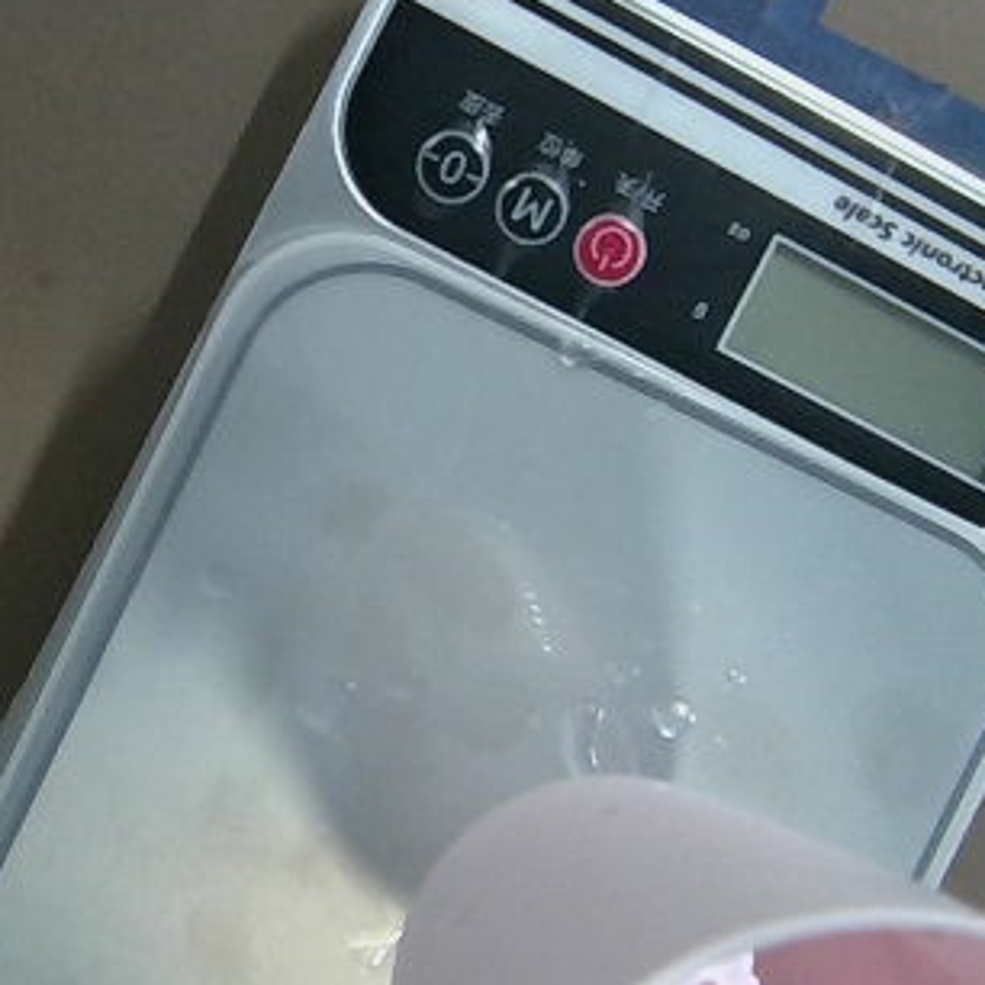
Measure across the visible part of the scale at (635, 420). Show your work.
True size: about 14.5 cm
Edge pixels: (140, 460), (945, 866)
Apparent size = sqrt((945 - 140)^2 + (866 - 460)^2) = 902 px
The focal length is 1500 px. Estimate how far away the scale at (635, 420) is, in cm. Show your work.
Depth = focal length * true size / apparent size = 1500 * 14.5 / 902 = 24.1 cm
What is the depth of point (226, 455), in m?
0.228
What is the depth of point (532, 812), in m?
0.222
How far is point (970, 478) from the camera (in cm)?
25.2
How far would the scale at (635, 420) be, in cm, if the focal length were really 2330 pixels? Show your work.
Depth = focal length * true size / apparent size = 2330 * 14.5 / 902 = 37.5 cm
